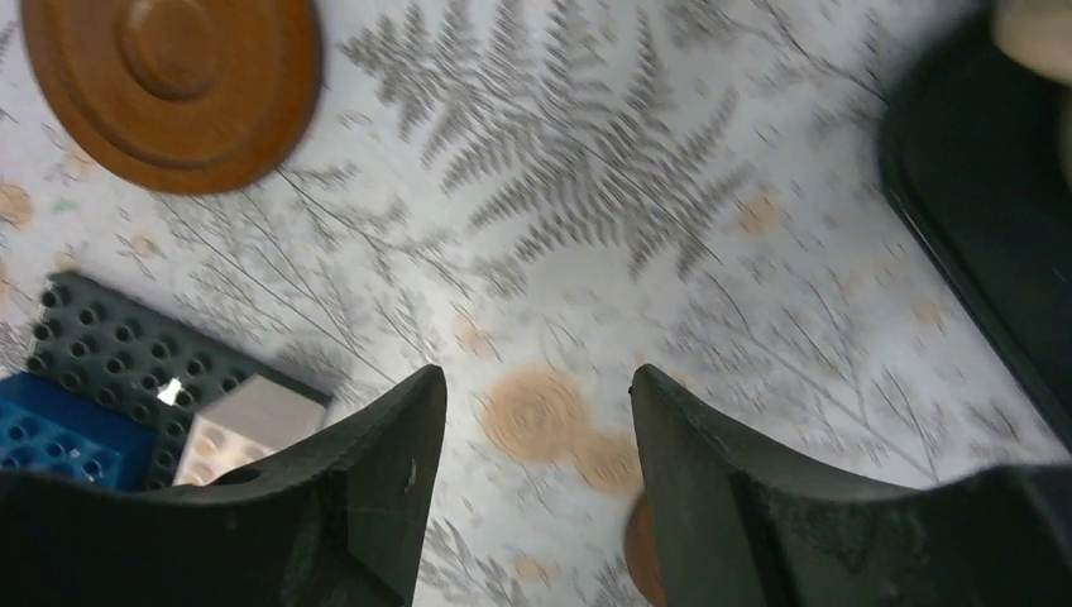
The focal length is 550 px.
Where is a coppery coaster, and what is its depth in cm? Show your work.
Position in the image: (180, 79)
Edge pixels: (46, 96), (316, 96)
Size in the image = 316 - 46 = 270 px
Physical size ≈ 10.4 cm
Depth = focal length · physical size / size in the image = 550 · 10.4 / 270 = 21.2 cm
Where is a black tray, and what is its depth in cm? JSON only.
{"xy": [972, 183], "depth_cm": 19.6}
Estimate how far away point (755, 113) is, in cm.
19.8
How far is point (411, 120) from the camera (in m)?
0.207
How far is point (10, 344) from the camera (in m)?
0.245
